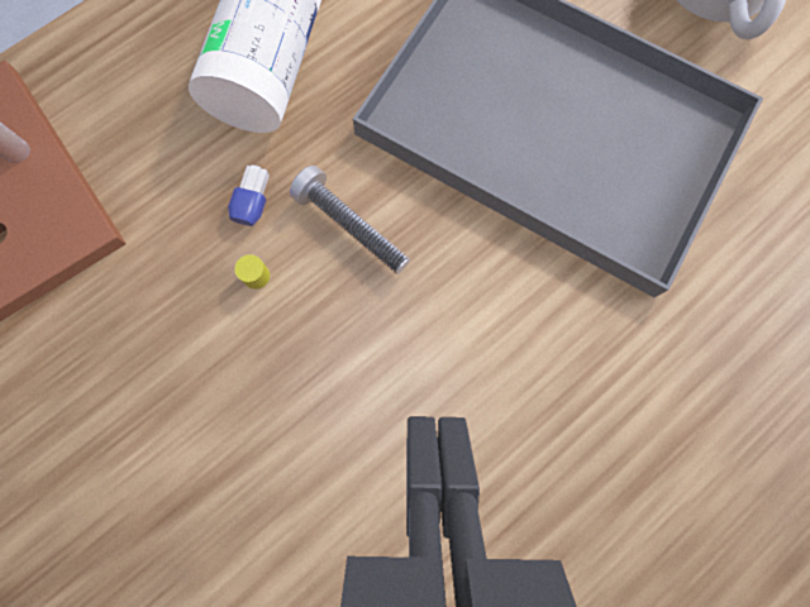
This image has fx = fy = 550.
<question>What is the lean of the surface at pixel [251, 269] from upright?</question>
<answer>90°</answer>
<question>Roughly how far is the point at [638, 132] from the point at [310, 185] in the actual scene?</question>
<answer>199 mm</answer>
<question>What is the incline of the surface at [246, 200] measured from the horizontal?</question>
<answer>1°</answer>
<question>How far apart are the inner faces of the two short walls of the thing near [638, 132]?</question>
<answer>194 mm</answer>
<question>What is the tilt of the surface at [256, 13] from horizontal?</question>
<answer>13°</answer>
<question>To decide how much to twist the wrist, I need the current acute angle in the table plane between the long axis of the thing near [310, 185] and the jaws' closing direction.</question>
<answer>40°</answer>
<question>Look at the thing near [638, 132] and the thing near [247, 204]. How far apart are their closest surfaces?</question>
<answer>57 mm</answer>
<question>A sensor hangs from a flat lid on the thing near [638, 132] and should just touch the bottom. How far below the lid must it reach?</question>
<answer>15 mm</answer>
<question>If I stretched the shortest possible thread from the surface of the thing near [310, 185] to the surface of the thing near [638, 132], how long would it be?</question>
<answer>34 mm</answer>
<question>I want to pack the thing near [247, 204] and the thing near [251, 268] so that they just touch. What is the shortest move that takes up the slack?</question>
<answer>21 mm</answer>
